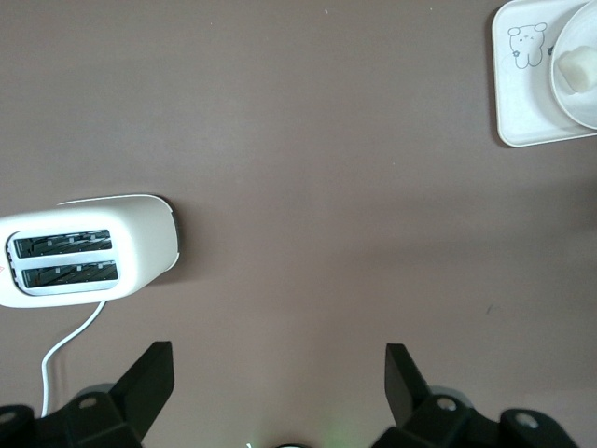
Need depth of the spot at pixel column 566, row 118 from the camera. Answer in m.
~0.585 meters
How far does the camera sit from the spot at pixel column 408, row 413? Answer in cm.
~11.6 centimeters
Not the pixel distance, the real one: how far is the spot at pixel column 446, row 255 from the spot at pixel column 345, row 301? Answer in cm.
~19.5 centimeters
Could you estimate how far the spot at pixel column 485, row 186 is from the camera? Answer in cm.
~61.0 centimeters
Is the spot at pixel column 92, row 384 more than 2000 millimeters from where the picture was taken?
no
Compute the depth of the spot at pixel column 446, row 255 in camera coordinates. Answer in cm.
~63.1 centimeters
